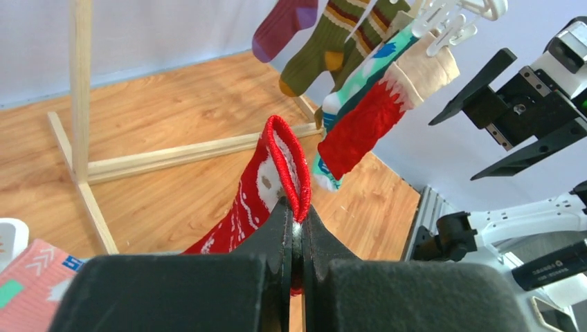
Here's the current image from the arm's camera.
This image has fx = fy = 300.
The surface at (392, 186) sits 873 mm from the camera.
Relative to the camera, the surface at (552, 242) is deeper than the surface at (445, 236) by 214 mm.
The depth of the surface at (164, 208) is 490 mm.
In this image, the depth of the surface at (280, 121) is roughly 138 mm.
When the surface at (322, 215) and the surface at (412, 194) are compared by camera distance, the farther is the surface at (412, 194).
